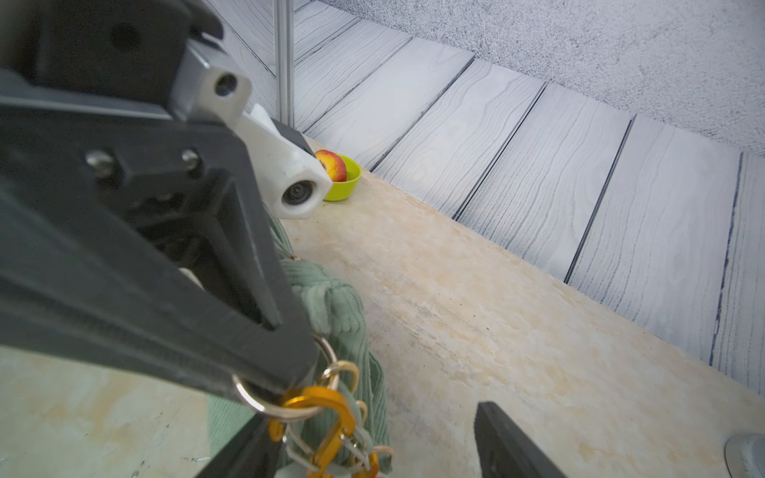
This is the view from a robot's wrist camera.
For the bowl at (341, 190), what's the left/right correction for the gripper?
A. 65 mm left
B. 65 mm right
A
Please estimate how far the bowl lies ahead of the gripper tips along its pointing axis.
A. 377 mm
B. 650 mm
A
